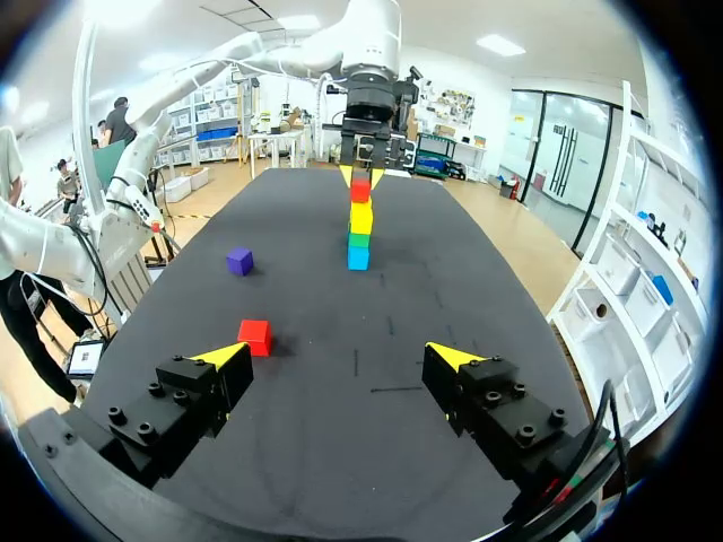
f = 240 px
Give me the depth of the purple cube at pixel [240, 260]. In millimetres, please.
332 mm

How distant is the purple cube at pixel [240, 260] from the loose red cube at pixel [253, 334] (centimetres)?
14.1 cm

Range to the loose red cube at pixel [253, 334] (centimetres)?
23.2 cm

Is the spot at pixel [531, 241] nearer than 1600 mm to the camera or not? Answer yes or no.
no

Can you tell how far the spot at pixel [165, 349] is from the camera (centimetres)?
22.2 cm

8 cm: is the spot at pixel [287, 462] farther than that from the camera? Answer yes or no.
yes

